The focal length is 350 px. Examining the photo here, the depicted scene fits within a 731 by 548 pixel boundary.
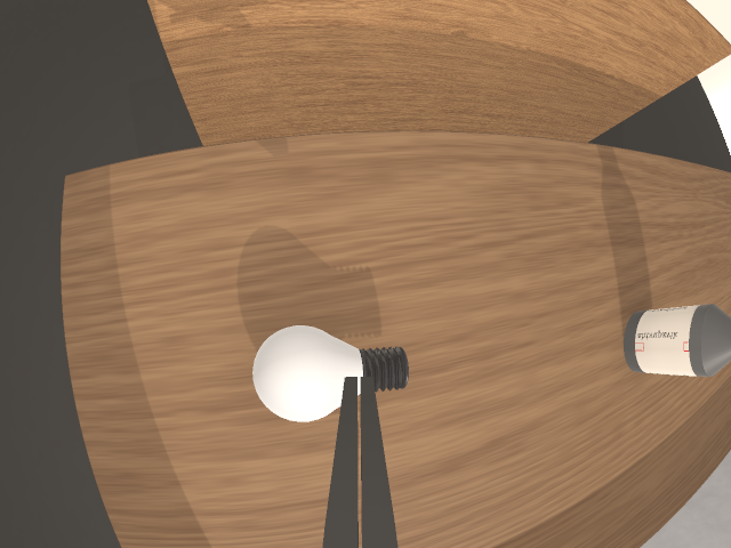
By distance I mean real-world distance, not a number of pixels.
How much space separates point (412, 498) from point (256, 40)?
0.671 metres

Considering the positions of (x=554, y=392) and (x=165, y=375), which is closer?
(x=165, y=375)

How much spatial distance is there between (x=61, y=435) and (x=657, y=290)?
161.4 centimetres

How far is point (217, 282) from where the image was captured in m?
0.210

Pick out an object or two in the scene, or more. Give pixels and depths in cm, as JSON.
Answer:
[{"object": "bottle", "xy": [685, 340], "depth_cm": 20.7}, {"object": "bulb", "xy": [318, 371], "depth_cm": 16.6}]

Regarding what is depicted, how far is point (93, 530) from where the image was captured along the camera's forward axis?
0.801 metres

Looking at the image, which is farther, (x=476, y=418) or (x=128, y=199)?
(x=476, y=418)

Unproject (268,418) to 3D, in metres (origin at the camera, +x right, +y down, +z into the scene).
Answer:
(-0.061, 0.091, 0.206)

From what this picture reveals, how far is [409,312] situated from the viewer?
9.23 inches

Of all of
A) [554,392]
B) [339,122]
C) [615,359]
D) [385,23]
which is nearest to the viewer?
[554,392]

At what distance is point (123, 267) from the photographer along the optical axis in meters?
0.197

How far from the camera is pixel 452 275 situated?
0.245 metres

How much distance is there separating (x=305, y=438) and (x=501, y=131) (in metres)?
1.085

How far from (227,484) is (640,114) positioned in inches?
108.81

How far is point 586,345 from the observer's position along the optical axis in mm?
266

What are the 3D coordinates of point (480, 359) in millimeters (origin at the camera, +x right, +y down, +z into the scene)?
(83, 61, 241)

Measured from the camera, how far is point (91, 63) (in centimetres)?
103.0

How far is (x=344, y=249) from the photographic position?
231mm
